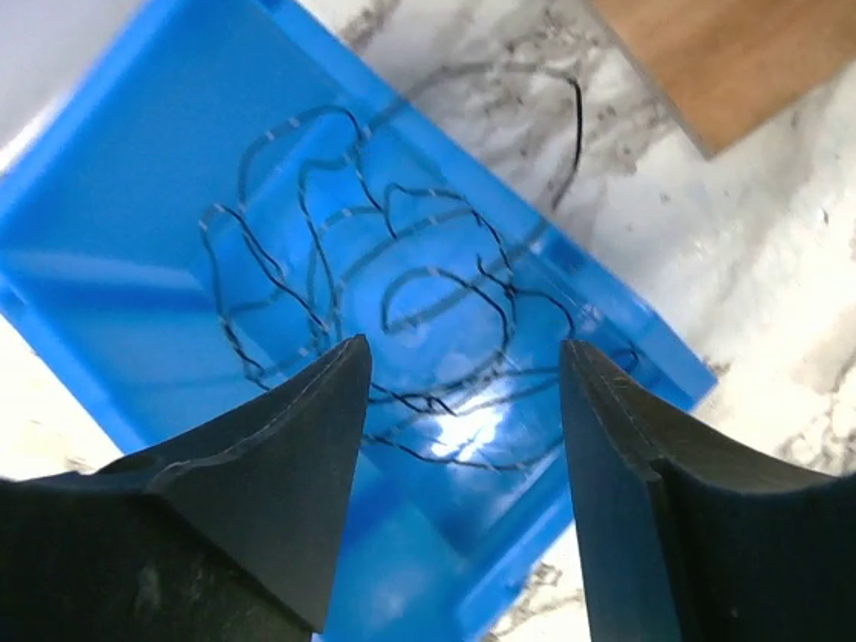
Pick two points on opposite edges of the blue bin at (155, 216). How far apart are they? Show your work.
Physical size ≈ 23.7 cm
Edges: (67, 107), (557, 533)
Apparent size = √((557 - 67)² + (533 - 107)²) = 649 px
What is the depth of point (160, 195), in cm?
26.2
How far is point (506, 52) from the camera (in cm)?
30.2
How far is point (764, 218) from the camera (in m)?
0.275
